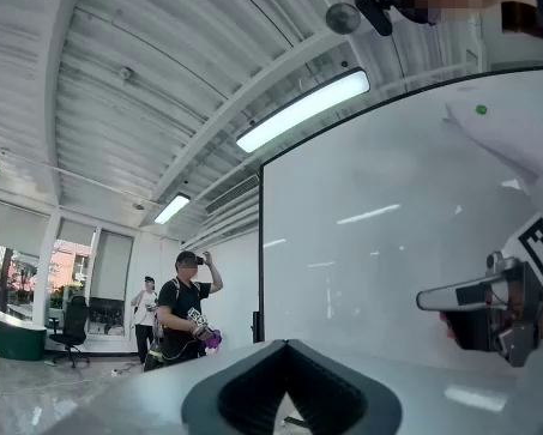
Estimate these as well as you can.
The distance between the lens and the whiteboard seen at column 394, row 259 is 34 cm.
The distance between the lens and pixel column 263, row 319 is 49 cm.
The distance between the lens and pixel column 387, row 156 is 42 cm.
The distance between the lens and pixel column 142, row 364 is 208 cm.
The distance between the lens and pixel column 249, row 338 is 226 cm.
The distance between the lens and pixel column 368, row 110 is 50 cm.
